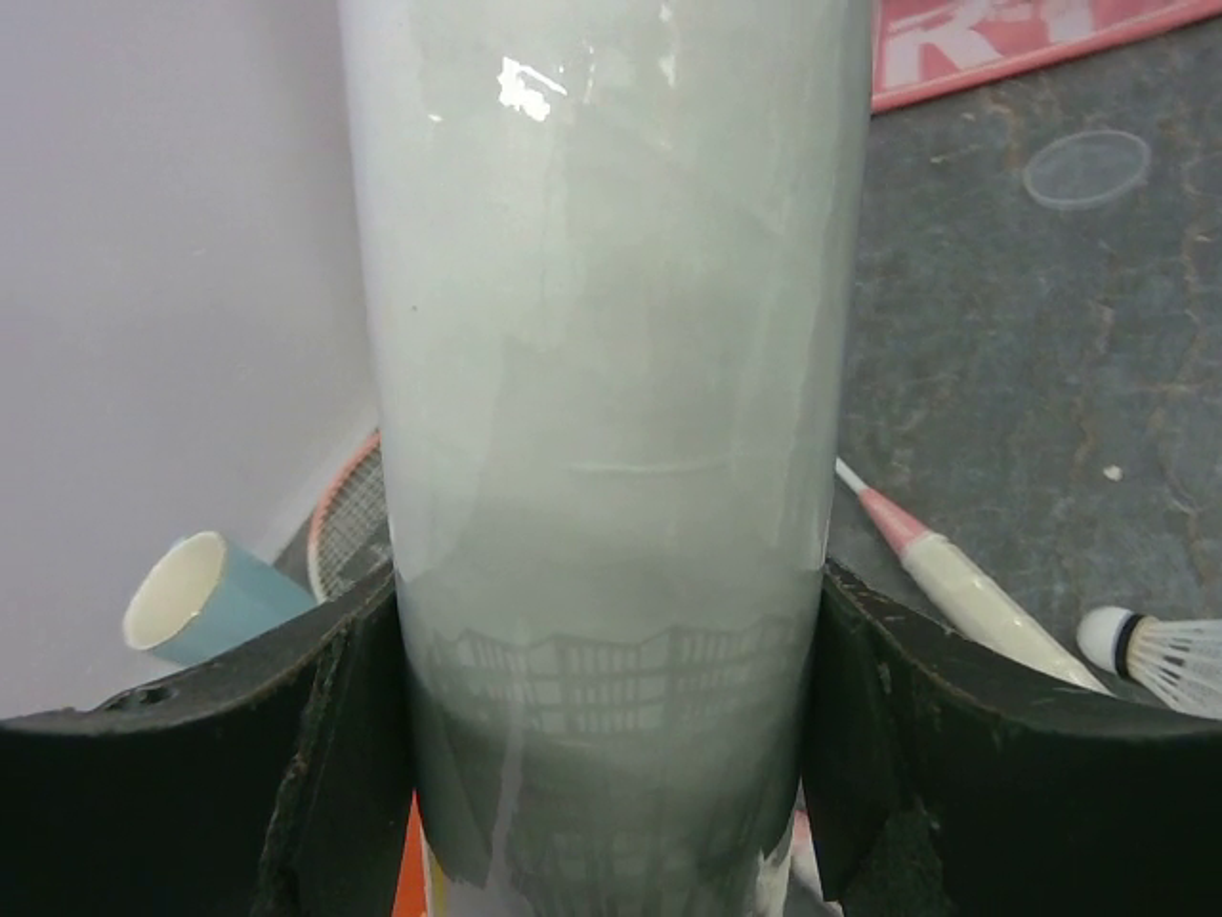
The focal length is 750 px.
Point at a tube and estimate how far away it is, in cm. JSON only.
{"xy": [611, 383], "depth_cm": 7.8}
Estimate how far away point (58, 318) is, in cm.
51.3
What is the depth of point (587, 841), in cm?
9.7
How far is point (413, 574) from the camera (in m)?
0.096
